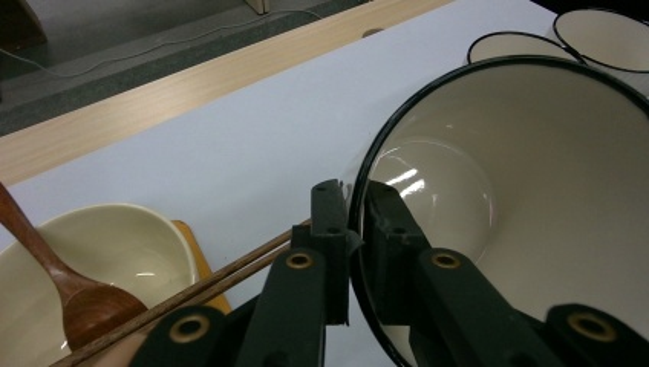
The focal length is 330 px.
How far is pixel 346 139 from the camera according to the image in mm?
325

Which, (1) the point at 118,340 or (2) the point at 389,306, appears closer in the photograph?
(2) the point at 389,306

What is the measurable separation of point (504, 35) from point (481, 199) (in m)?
0.172

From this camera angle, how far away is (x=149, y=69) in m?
1.417

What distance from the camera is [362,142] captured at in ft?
1.057

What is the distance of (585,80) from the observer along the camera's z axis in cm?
10.3

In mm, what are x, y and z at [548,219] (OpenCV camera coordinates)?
(101, 16, 146)

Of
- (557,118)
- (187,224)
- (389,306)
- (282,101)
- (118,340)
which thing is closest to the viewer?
(389,306)

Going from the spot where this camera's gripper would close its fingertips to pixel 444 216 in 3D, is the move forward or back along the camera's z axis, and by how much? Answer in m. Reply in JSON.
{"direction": "forward", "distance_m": 0.055}

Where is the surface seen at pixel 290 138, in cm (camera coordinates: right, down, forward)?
(-3.1, -4.4, 32.5)

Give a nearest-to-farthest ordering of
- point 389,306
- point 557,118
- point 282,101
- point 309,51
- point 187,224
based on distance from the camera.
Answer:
point 389,306 < point 557,118 < point 187,224 < point 282,101 < point 309,51

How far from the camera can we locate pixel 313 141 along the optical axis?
32.3cm

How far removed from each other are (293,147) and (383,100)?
11.5 centimetres

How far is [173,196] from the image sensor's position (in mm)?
287

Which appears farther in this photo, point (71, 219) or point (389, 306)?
point (71, 219)

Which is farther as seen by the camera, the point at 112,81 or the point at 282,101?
the point at 112,81

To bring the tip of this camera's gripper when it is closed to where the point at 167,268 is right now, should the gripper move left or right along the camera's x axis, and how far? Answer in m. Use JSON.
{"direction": "left", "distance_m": 0.117}

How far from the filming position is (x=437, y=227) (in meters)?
0.169

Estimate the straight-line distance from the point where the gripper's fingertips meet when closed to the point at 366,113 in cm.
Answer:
24.8

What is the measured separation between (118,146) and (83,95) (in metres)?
1.302

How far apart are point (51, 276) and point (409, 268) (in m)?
0.210

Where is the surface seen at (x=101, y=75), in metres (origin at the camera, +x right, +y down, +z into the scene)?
(-0.936, -0.459, 1.393)

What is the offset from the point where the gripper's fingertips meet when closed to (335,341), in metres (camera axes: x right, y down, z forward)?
(-0.001, 0.101, 0.111)

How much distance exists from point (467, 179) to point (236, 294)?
17.6 cm

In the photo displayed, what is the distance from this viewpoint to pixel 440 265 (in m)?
0.067

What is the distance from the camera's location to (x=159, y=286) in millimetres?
229

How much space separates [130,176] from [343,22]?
1.156ft
